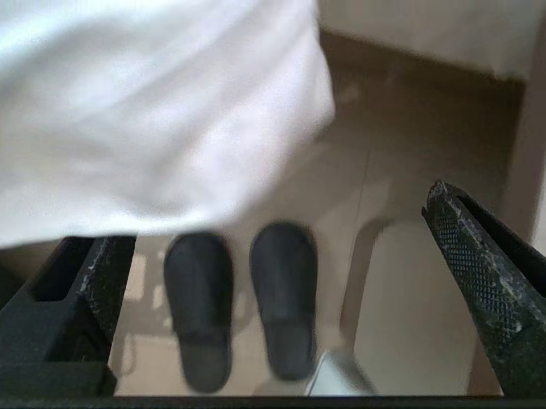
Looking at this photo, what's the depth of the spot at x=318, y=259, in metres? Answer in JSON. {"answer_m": 0.705}
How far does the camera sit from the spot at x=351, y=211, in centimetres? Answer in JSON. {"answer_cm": 70.8}
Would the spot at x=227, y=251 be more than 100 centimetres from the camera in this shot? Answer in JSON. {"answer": false}
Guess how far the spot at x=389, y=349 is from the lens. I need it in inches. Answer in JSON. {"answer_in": 20.1}
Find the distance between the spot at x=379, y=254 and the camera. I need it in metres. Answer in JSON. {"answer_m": 0.567}
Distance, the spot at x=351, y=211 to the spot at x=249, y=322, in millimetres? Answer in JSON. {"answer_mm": 284}
